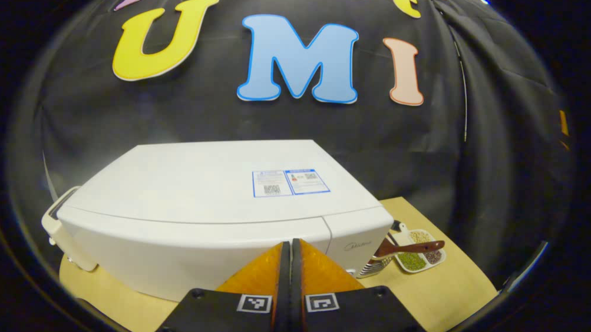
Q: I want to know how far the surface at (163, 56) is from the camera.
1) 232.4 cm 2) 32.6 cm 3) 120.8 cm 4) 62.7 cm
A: 2) 32.6 cm
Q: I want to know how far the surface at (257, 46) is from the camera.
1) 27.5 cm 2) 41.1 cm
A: 2) 41.1 cm
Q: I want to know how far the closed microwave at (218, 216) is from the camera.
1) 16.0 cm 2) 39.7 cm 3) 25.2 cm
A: 1) 16.0 cm
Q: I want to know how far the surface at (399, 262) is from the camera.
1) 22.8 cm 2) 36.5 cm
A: 2) 36.5 cm
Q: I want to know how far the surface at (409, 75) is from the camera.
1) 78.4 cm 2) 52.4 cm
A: 2) 52.4 cm
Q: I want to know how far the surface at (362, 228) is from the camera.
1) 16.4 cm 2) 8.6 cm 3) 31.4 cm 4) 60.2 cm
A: 1) 16.4 cm
